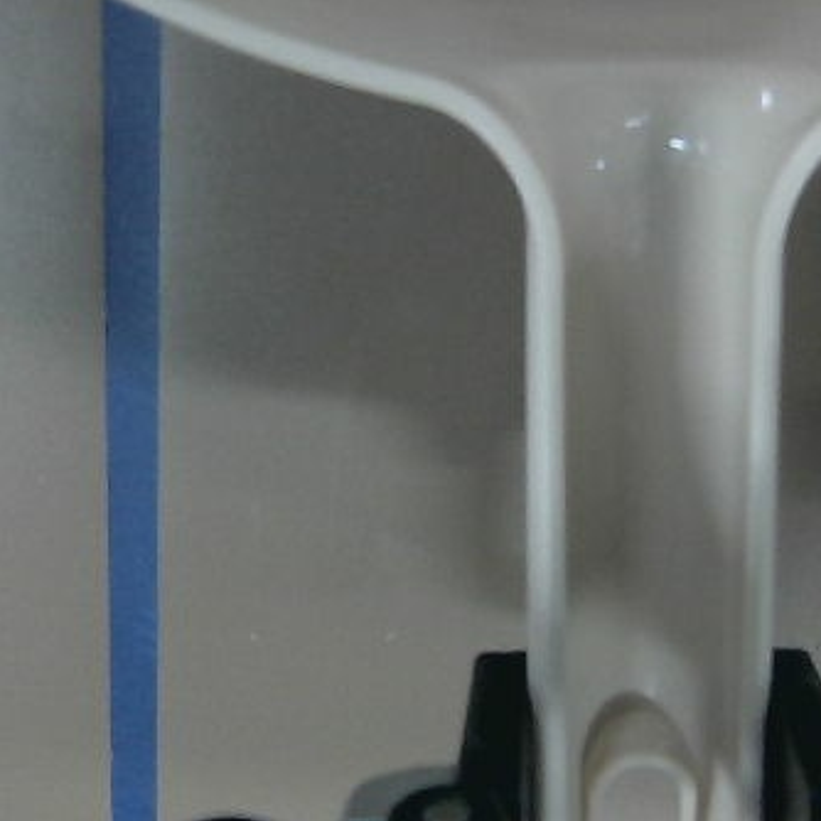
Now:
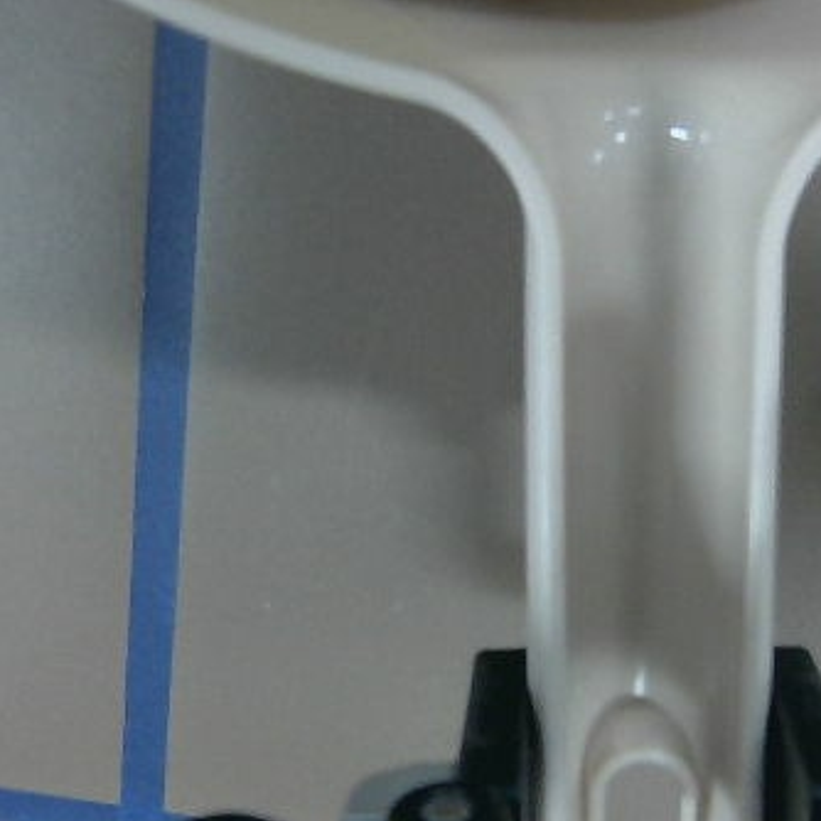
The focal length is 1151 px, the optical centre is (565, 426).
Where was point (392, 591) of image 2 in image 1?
[384, 620]
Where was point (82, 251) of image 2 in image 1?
[38, 274]
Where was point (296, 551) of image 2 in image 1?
[282, 581]
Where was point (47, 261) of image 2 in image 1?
[2, 285]
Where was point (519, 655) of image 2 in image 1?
on the gripper
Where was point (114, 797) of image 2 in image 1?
out of view
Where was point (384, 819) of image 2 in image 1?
on the gripper
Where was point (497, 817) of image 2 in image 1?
on the gripper
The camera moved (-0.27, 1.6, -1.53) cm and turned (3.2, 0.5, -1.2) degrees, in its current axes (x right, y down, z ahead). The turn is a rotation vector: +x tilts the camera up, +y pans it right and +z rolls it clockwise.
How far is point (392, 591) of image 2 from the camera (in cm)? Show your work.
Same point in image 1: (384, 620)
Lens distortion: small
With the camera's turn undone = (384, 620) rotated by (-3.2, -0.5, 1.2) degrees = (367, 683)
Shift in y = 683 - 591 = 92 px
Pixels from centre = 683 - 426 = 257 px
Depth = (focal length * move down - pixels from centre * move ahead) / shift = (1151 * 1.6 - 257 * (-1.53)) / 92 = (1841.6 - (-393.21)) / 92 = 2234.81 / 92 = 24.3 cm
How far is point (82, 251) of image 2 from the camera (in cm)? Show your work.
Same point in image 1: (38, 274)
Lens distortion: small
With the camera's turn undone = (38, 274) rotated by (-3.2, -0.5, 1.2) degrees = (32, 327)
Shift in y = 327 - 251 = 76 px
Pixels from centre = 327 - 426 = -99 px
Depth = (focal length * move down - pixels from centre * move ahead) / shift = (1151 * 1.6 - (-99) * (-1.53)) / 76 = (1841.6 - 151.47) / 76 = 1690.13 / 76 = 22.2 cm
